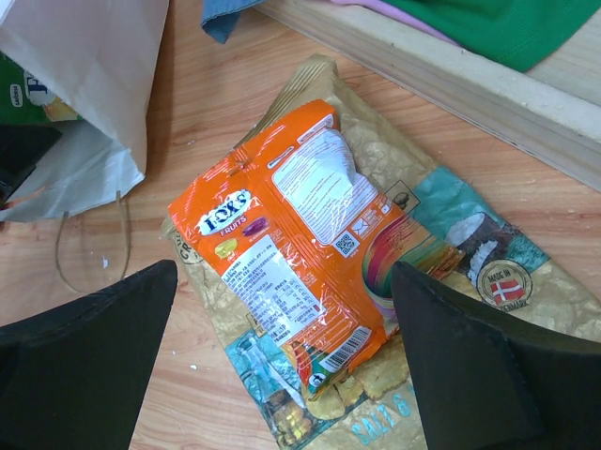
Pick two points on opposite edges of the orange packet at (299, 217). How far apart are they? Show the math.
Actual span ~ 16.2 cm
Opposite edges: (241, 144), (391, 333)
Apparent span = sqrt((391 - 241)**2 + (333 - 144)**2) = 241 px
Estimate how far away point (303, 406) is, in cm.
24.3
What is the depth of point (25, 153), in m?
0.327
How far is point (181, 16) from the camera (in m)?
0.441
